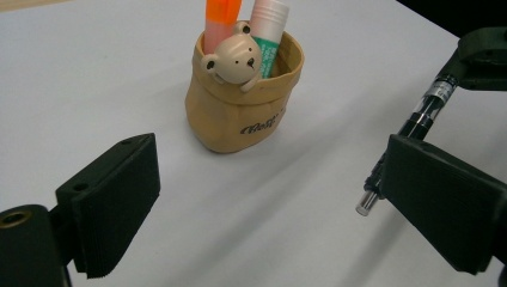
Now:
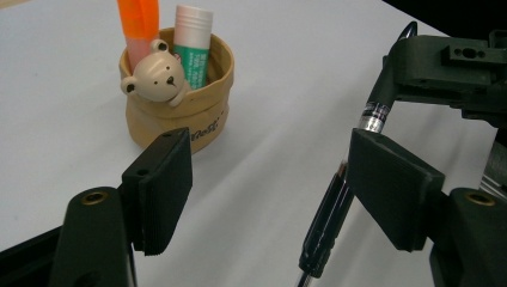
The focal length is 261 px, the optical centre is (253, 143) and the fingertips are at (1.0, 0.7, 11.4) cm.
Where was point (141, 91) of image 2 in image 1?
[219, 70]
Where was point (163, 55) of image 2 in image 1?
[246, 37]
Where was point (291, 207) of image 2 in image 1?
[340, 216]
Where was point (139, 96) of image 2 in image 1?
[215, 75]
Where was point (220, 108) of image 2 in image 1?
[281, 104]
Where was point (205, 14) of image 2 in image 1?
[282, 8]
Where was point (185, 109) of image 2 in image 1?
[253, 97]
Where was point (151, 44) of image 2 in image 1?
[235, 26]
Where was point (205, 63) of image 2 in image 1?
[273, 58]
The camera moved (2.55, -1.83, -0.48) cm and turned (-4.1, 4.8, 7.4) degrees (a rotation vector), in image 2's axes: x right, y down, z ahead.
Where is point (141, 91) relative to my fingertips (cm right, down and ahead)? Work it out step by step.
Match in image 1: (219, 70)
Lens distortion: small
Without the rotation = (219, 70) rotated by (4.1, -4.8, -7.4) degrees = (185, 55)
Parallax in x = 185 - 141 = 44 px
Pixels from centre = 185 - 253 = -68 px
Depth = (focal length · move right - pixels from centre · move ahead) / parallax = (261 · 2.55 - (-68) · (-0.48)) / 44 = (665.55 - 32.64) / 44 = 632.91 / 44 = 14.4 cm
Right of the camera = (x - centre x) · depth / focal length = (141 - 253) · 14.4 / 261 = -6.2 cm
Down from the camera = (y - centre y) · depth / focal length = (91 - 143) · 14.4 / 261 = -2.9 cm
Offset = (right, down, depth) - fingertips = (-6.2, -2.9, 14.4) - (1.0, 0.7, 11.4) = (-7.2, -3.6, 3.0) cm
Would closing now pinch that exact spot? no
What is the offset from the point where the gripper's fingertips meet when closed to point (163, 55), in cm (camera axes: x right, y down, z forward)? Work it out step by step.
Match in image 1: (246, 37)
Lens distortion: small
Without the rotation = (246, 37) rotated by (4.1, -4.8, -7.4) degrees = (208, 17)
Parallax in x = 208 - 163 = 45 px
Pixels from centre = 208 - 253 = -45 px
Depth = (focal length · move right - pixels from centre · move ahead) / parallax = (261 · 2.55 - (-45) · (-0.48)) / 45 = (665.55 - 21.6) / 45 = 643.95 / 45 = 14.3 cm
Right of the camera = (x - centre x) · depth / focal length = (163 - 253) · 14.3 / 261 = -4.9 cm
Down from the camera = (y - centre y) · depth / focal length = (55 - 143) · 14.3 / 261 = -4.8 cm
Offset = (right, down, depth) - fingertips = (-4.9, -4.8, 14.3) - (1.0, 0.7, 11.4) = (-5.9, -5.5, 2.9) cm
Would closing now pinch that exact spot? no
